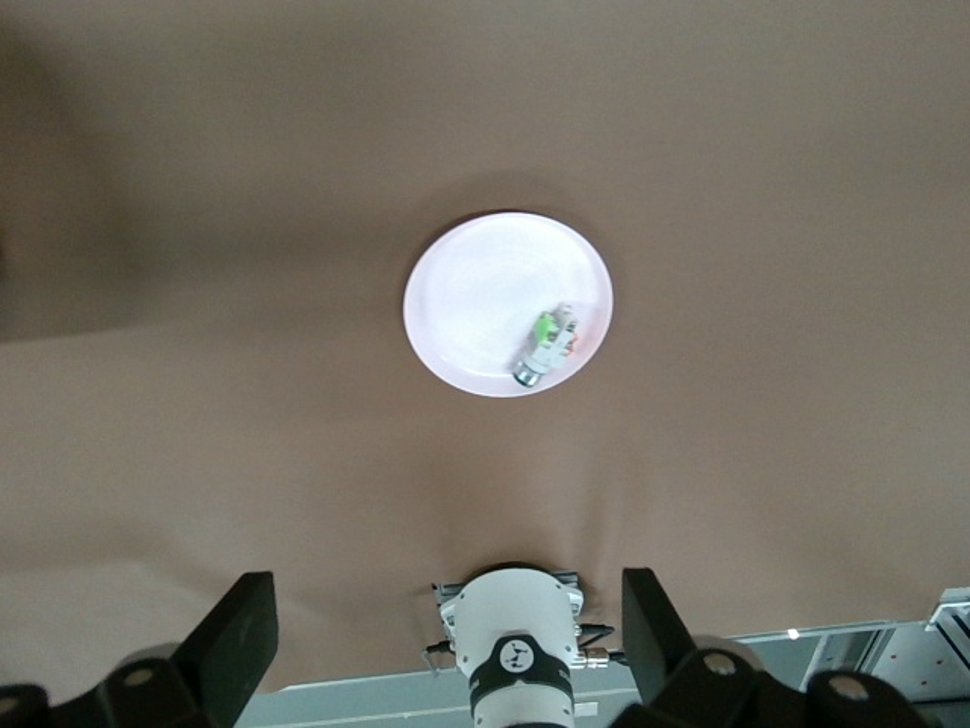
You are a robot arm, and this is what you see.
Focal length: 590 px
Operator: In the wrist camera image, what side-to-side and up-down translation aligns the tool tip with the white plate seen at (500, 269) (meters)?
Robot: 0.02m right, 0.10m up
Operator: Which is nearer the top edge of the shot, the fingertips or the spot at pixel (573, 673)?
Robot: the fingertips
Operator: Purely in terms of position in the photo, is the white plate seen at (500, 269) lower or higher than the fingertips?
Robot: higher
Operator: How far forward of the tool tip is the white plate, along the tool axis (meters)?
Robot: 0.36m
